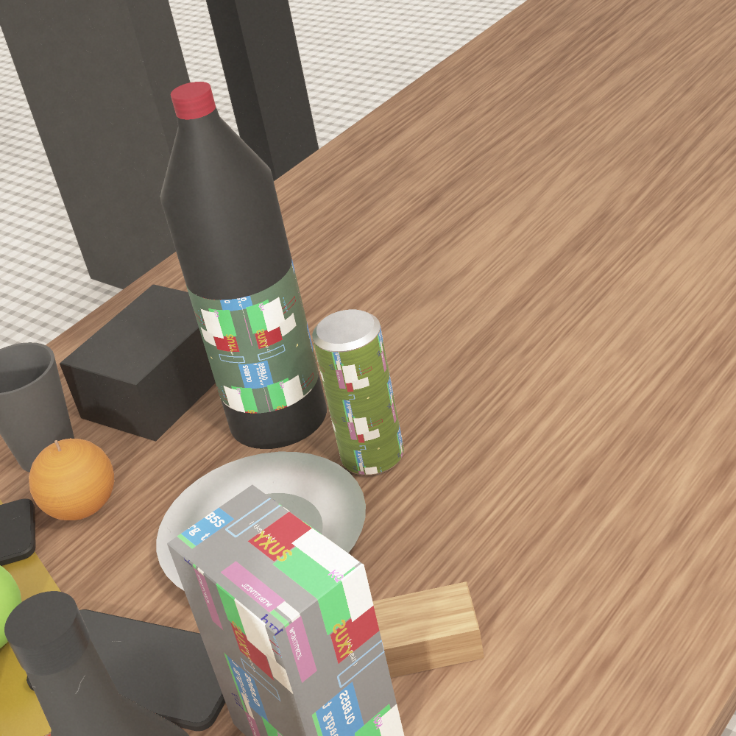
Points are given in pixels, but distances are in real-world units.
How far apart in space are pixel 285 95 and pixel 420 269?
160.5 cm

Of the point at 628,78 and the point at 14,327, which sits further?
the point at 14,327

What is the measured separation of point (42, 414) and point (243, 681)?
1.250 feet

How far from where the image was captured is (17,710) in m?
0.843

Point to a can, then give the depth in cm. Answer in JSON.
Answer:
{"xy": [358, 391], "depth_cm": 92.3}

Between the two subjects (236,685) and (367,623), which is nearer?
(367,623)

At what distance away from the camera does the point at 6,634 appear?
1.586 ft

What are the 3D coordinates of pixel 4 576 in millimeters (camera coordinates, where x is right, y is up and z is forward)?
(-266, -152, 876)

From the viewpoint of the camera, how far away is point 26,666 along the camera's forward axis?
19.09 inches

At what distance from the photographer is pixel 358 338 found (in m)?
0.903

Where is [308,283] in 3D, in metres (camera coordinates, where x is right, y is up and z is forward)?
(-0.062, 0.086, 1.232)

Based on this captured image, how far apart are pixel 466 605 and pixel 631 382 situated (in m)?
0.301

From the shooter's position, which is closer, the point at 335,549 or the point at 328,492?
the point at 335,549

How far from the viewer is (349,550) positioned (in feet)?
2.924

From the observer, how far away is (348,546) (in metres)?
0.896

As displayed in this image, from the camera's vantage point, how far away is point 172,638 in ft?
2.827

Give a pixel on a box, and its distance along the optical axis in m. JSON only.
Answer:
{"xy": [141, 366], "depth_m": 1.044}

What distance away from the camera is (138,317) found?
3.639ft

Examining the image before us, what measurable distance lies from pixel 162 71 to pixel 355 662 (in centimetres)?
173.6
